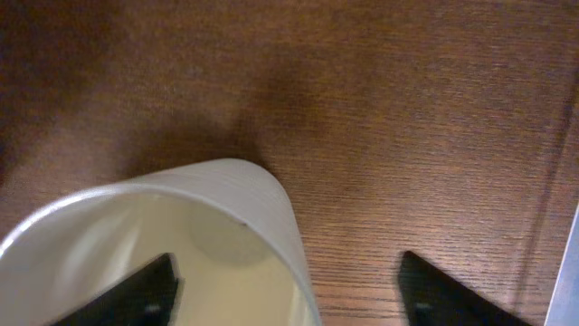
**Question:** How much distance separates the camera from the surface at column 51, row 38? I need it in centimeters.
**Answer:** 13.6

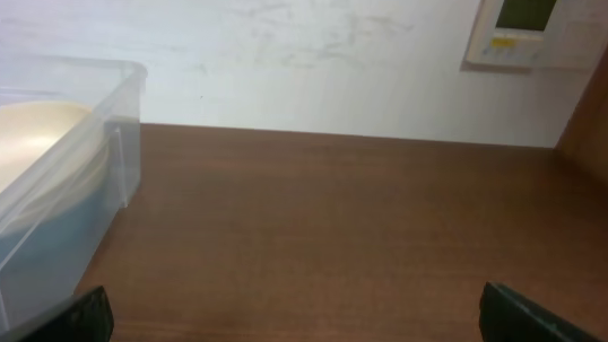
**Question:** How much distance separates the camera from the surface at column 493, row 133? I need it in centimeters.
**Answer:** 67.6

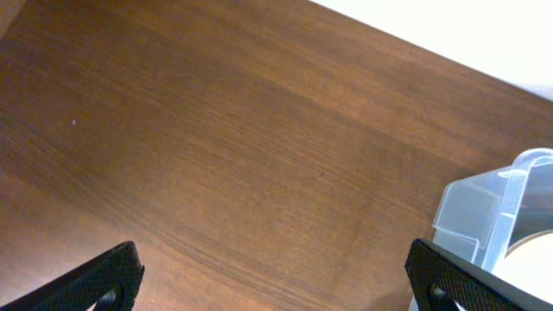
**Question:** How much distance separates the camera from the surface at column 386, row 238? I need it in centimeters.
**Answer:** 37.5

